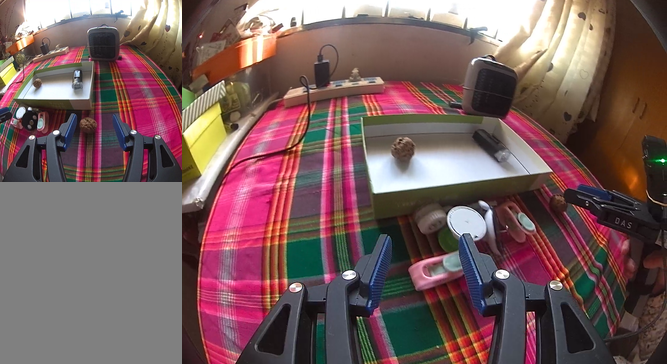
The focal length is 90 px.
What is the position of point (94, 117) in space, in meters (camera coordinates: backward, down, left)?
(-0.162, 0.051, -0.006)

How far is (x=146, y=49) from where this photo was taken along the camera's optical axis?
1.420ft

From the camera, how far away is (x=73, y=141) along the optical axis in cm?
13.1

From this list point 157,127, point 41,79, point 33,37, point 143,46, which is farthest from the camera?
point 33,37

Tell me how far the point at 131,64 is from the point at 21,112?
373 millimetres

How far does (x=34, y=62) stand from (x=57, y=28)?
304 mm

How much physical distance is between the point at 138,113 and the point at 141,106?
0.069ft

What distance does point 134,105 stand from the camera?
0.548ft

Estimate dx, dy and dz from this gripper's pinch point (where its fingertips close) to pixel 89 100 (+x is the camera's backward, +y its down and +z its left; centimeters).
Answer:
(-2.3, -2.5, 0.8)

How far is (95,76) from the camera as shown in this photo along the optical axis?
0.26 meters

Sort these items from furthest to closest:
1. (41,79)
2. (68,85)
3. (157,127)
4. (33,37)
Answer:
1. (33,37)
2. (41,79)
3. (68,85)
4. (157,127)

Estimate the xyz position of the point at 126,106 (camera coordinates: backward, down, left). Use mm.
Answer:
(-168, 33, -74)

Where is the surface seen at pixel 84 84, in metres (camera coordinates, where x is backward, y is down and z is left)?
(-0.230, -0.018, 0.017)

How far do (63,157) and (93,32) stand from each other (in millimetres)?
348

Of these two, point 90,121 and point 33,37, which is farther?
point 33,37

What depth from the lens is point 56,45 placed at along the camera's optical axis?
1.907ft

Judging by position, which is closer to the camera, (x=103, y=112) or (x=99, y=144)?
(x=99, y=144)

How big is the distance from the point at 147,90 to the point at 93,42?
0.23m

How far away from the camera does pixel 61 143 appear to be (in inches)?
2.43

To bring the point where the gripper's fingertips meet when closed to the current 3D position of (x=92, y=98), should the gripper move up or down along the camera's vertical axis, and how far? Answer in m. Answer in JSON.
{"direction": "up", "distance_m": 0.025}

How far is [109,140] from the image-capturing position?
126 millimetres

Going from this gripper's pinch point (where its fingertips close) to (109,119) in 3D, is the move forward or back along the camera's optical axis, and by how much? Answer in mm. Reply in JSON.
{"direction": "forward", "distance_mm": 26}

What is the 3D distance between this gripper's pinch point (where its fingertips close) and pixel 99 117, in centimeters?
3.6

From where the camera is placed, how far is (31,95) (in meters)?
0.23

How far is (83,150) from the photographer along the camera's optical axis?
0.12 metres

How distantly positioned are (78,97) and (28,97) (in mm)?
178

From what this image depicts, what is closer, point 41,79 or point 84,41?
point 41,79
